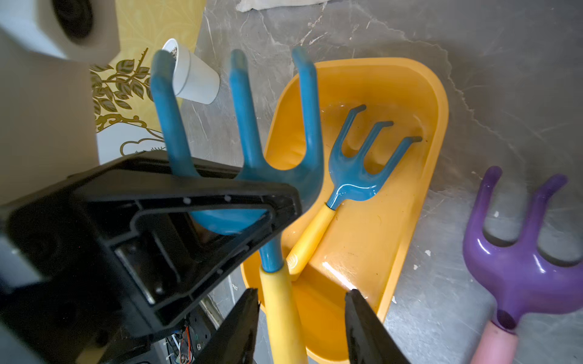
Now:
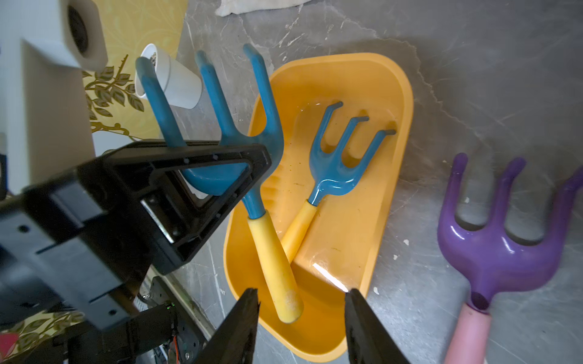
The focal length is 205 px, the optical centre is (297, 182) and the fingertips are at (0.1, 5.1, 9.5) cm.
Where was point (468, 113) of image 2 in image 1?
[503, 123]
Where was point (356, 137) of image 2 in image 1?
[379, 142]
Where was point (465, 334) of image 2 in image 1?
[488, 353]
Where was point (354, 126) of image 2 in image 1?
[378, 130]
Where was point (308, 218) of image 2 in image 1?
[326, 222]
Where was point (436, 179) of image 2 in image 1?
[463, 190]
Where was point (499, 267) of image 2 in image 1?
[528, 286]
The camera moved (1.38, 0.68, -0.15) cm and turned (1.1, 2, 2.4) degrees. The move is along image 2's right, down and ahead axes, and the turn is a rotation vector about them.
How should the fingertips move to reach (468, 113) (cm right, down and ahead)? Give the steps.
Match in image 1: (503, 123)
Lens distortion: small
Corrected for the turn = (503, 123) rotated by (-1.1, -2, -2.4) degrees = (486, 121)
Parallax in x = 486 - 468 = 18 px
Pixels from centre = 486 - 297 = 189 px
Depth = (focal length * move right - pixels from centre * move ahead) / parallax = (205 * 1.38 - 189 * (-0.15)) / 18 = (282.9 - (-28.35)) / 18 = 311.25 / 18 = 17.3 cm
Right of the camera: about 14.5 cm
Down from the camera: about -5.5 cm
From the fingertips = (right, down, depth) - fingertips = (14.5, -5.5, 17.3) - (0.1, 5.1, 9.5) = (14.4, -10.6, 7.8) cm
If I closed now, would that point be between the fingertips? no
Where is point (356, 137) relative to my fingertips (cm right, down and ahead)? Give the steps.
Match in image 1: (379, 142)
Lens distortion: small
Corrected for the turn = (379, 142) rotated by (-1.1, -2, -2.4) degrees = (369, 143)
Parallax in x = 369 - 356 = 13 px
Pixels from centre = 369 - 297 = 72 px
Depth = (focal length * move right - pixels from centre * move ahead) / parallax = (205 * 1.38 - 72 * (-0.15)) / 13 = (282.9 - (-10.8)) / 13 = 293.7 / 13 = 22.6 cm
Right of the camera: about 6.5 cm
Down from the camera: about -4.6 cm
From the fingertips = (right, down, depth) - fingertips = (6.5, -4.6, 22.6) - (0.1, 5.1, 9.5) = (6.4, -9.7, 13.1) cm
If I closed now, would that point be between the fingertips? no
